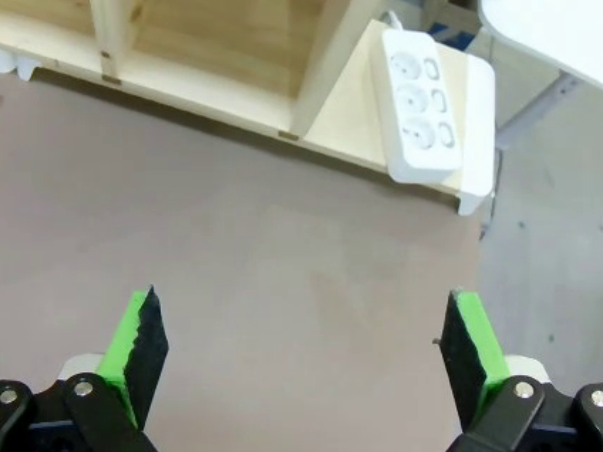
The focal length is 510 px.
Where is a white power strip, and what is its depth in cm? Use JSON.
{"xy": [421, 147], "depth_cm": 51.4}
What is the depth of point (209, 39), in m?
0.539
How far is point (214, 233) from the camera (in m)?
0.527
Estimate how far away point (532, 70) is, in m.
2.028
